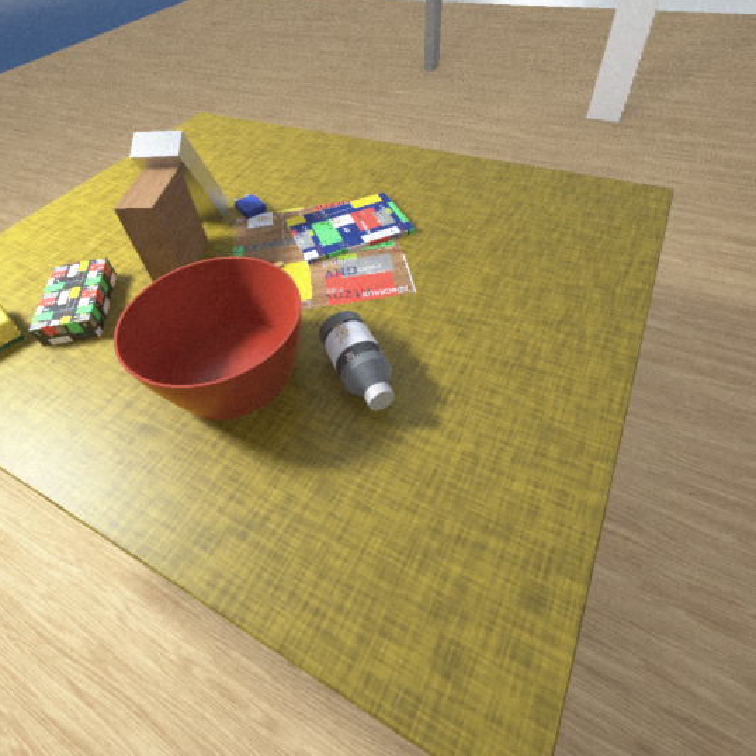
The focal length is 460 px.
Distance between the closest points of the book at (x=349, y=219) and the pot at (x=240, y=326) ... 130 mm
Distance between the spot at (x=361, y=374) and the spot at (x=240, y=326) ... 209 mm
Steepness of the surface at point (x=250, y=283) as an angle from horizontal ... 75°
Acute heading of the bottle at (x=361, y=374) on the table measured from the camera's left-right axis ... 66°
